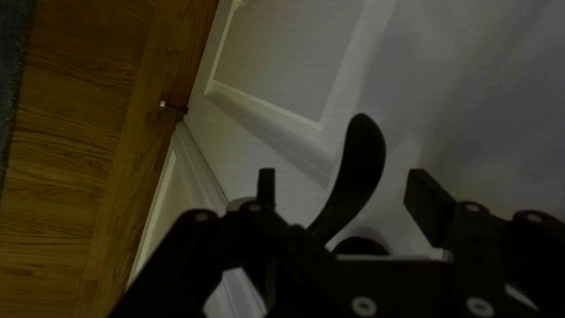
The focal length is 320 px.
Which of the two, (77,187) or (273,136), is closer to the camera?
(273,136)

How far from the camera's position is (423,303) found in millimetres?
80

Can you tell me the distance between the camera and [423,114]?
0.651 feet

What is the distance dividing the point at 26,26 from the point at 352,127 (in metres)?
1.002

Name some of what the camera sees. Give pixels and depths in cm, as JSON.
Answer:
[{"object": "black lever handle", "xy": [360, 170], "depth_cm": 14.9}]

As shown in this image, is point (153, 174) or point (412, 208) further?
point (153, 174)

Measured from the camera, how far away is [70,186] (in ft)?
3.155

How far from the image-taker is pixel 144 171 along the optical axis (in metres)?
1.035

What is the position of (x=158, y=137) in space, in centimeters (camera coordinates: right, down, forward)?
(-39.9, -7.0, 102.2)

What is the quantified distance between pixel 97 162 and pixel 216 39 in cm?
51.6

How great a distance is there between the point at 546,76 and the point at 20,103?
3.568 ft

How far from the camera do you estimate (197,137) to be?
2.494ft

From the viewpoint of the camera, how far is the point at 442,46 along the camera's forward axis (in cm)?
19.7

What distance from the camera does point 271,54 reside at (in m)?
0.457

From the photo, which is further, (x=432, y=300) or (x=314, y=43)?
(x=314, y=43)

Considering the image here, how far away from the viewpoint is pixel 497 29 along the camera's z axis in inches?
6.70

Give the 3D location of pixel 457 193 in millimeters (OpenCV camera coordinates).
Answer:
(90, 18, 169)

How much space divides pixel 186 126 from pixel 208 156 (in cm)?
34.7
